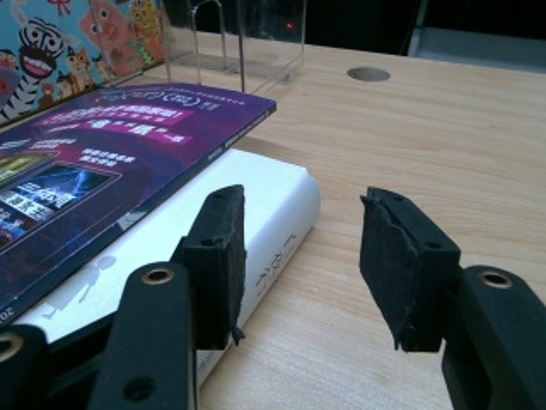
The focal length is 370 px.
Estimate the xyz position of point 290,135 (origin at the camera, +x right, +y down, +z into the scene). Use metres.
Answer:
(0.015, -0.059, 0.316)

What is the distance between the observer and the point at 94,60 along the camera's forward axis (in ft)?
1.26

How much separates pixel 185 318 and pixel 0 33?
374mm

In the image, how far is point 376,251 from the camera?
9.6 centimetres

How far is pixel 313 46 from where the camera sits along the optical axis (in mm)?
516

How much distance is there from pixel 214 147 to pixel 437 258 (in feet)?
0.51

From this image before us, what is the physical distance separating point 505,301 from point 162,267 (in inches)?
2.45

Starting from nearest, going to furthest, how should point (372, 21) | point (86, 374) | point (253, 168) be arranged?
point (86, 374) < point (253, 168) < point (372, 21)

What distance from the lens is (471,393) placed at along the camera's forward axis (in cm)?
6.4

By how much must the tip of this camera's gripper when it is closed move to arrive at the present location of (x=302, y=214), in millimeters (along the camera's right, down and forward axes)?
(7, -2, 82)

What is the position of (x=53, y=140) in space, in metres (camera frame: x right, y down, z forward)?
(-0.131, -0.038, 0.221)

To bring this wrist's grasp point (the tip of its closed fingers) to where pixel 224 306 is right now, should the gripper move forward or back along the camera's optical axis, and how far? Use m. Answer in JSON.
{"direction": "back", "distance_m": 0.036}

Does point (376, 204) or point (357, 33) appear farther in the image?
point (357, 33)

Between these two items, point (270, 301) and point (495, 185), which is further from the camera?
point (495, 185)

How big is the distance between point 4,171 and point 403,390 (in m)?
0.22

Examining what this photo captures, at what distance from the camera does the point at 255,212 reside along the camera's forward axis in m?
0.18

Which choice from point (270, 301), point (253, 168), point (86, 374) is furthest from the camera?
point (253, 168)

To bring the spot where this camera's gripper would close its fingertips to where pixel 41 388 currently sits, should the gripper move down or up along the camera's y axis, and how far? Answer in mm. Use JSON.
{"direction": "down", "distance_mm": 21}

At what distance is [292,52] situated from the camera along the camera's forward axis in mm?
391

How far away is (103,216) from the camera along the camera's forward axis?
0.531ft

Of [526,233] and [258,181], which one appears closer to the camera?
[258,181]

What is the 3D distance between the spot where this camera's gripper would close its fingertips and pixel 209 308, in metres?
0.04

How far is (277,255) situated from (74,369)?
0.389ft

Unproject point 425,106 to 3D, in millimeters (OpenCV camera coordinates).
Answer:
(149, -96, 361)

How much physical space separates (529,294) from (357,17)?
1758 millimetres

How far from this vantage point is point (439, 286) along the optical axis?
0.07 metres

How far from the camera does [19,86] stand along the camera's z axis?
329 mm
